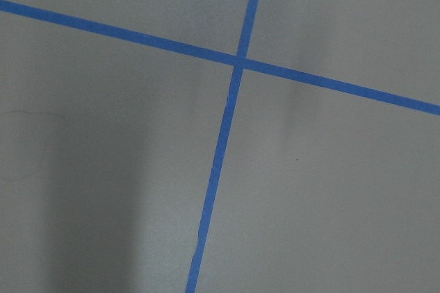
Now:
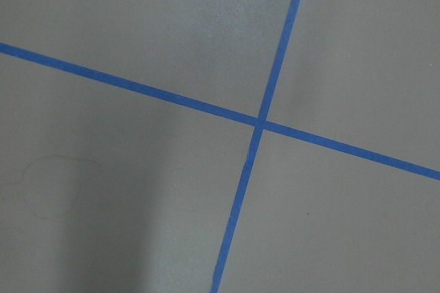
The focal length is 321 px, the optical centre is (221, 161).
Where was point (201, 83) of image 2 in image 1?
[171, 19]
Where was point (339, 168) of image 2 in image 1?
[329, 108]
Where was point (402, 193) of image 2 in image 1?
[399, 132]
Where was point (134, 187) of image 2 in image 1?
[105, 141]
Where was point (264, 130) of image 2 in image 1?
[244, 70]
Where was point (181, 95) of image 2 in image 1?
[149, 34]
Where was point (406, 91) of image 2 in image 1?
[401, 18]
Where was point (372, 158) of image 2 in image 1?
[365, 95]
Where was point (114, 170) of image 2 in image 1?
[81, 123]
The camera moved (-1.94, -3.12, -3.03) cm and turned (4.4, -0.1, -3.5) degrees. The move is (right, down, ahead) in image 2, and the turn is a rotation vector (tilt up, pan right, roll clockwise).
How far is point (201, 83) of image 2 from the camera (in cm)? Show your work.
Same point in image 1: (171, 19)
Lens distortion: small
With the camera's turn undone = (171, 19) rotated by (-4.4, 0.1, 3.5) degrees = (181, 45)
Parallax in y = 45 - 83 = -38 px
Pixels from centre = 45 - 161 = -116 px
Depth = (focal length * move down - pixels from centre * move ahead) / parallax = (321 * (-3.12) - (-116) * (-3.03)) / (-38) = (-1001.52 - 351.48) / (-38) = -1353 / (-38) = 35.6 cm
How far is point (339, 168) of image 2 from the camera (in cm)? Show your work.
Same point in image 1: (329, 108)
Lens distortion: small
With the camera's turn undone = (329, 108) rotated by (-4.4, 0.1, 3.5) degrees = (331, 140)
Parallax in y = 140 - 168 = -28 px
Pixels from centre = 140 - 161 = -21 px
Depth = (focal length * move down - pixels from centre * move ahead) / parallax = (321 * (-3.12) - (-21) * (-3.03)) / (-28) = (-1001.52 - 63.63) / (-28) = -1065.15 / (-28) = 38.0 cm
